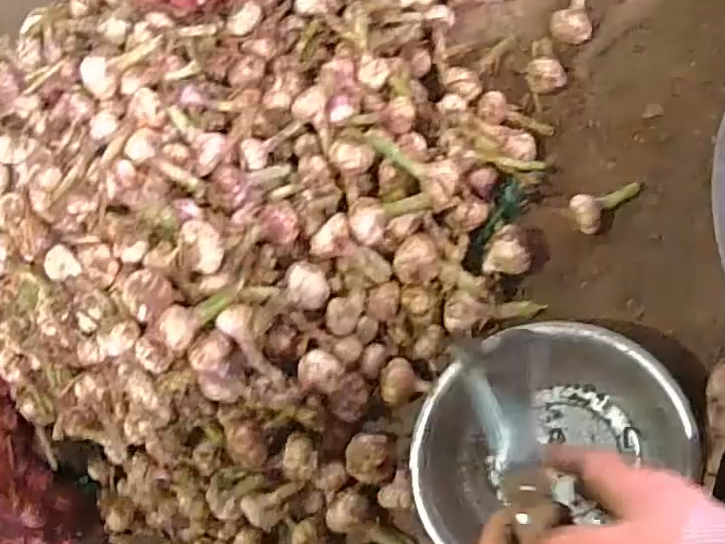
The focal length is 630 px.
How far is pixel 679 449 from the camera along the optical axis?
2.024ft

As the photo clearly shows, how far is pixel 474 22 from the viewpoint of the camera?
960 mm

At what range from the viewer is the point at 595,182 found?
2.664ft

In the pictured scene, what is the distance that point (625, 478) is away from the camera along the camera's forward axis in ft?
1.123

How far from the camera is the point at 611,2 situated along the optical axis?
2.919 ft

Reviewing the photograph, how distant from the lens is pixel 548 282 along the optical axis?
0.805m

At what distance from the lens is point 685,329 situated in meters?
0.710

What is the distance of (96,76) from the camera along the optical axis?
782mm

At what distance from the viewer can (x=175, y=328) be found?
71.3cm
